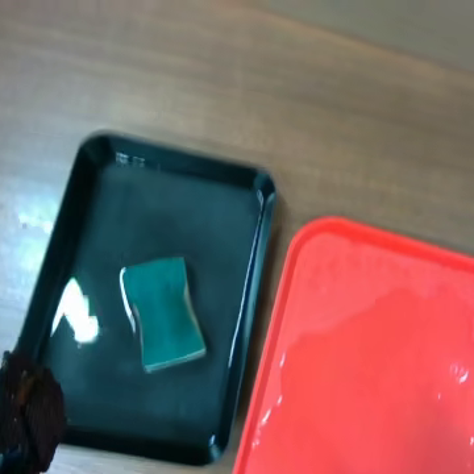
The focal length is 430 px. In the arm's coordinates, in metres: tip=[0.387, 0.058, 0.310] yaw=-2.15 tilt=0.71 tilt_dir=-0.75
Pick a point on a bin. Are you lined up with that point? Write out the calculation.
Bin: pixel (102, 224)
Where the gripper would land if lowered straight down: (222, 354)
Error right in the picture ≈ -0.120 m
Error up in the picture ≈ 0.120 m
Picture right, in the arm's axes = (cos(yaw), sin(yaw)) = (cos(-2.15), sin(-2.15)) = (-0.547, -0.837)
Picture up, in the arm's axes = (-sin(yaw), cos(yaw)) = (0.837, -0.547)
Move = error right × picture right + error up × picture up = -0.120 × (-0.547, -0.837) + 0.120 × (0.837, -0.547) = (0.166, 0.035) m
New position = tip + move = (0.387, 0.058) + (0.166, 0.035) = (0.553, 0.093) m
Length of the move = √(0.166² + 0.035²) = 0.170 m
Lined up (within 0.02 m)? 0.170 ≥ 0.02, so no
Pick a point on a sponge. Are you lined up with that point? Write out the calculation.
Sponge: pixel (163, 314)
Where the gripper would land if lowered straight down: (222, 354)
Error right in the picture ≈ -0.054 m
Error up in the picture ≈ 0.034 m
Picture right, in the arm's axes = (cos(yaw), sin(yaw)) = (cos(-2.15), sin(-2.15)) = (-0.547, -0.837)
Picture up, in the arm's axes = (-sin(yaw), cos(yaw)) = (0.837, -0.547)
Move = error right × picture right + error up × picture up = -0.054 × (-0.547, -0.837) + 0.034 × (0.837, -0.547) = (0.058, 0.027) m
New position = tip + move = (0.387, 0.058) + (0.058, 0.027) = (0.445, 0.085) m
Length of the move = √(0.058² + 0.027²) = 0.064 m
Lined up (within 0.02 m)? 0.064 ≥ 0.02, so no
